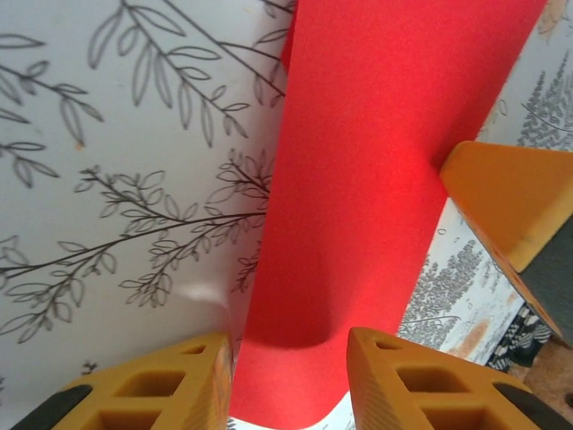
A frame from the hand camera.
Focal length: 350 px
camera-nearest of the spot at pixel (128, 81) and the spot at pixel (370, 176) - the spot at pixel (128, 81)
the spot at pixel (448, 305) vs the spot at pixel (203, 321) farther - the spot at pixel (448, 305)
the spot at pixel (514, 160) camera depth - 99 mm
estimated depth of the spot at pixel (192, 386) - 64 mm
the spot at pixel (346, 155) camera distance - 94 mm
